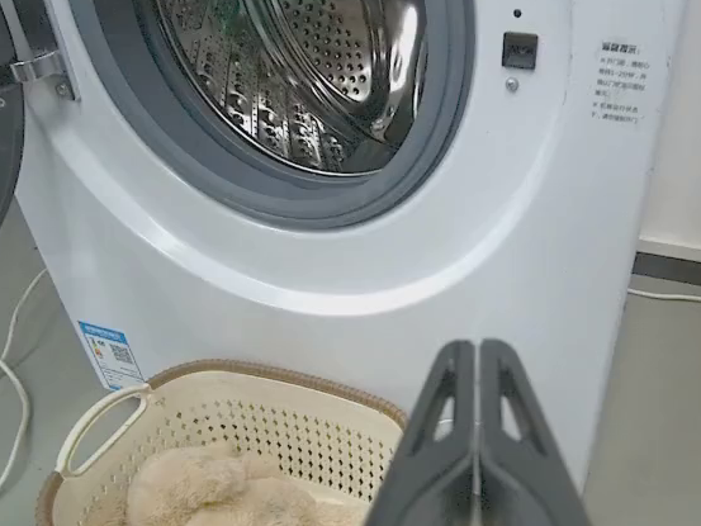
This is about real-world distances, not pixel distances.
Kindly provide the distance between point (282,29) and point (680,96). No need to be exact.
I'd say 21in.
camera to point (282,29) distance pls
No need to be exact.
It's roughly 30in from the lens.
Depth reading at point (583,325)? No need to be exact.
Roughly 18in from the viewpoint.
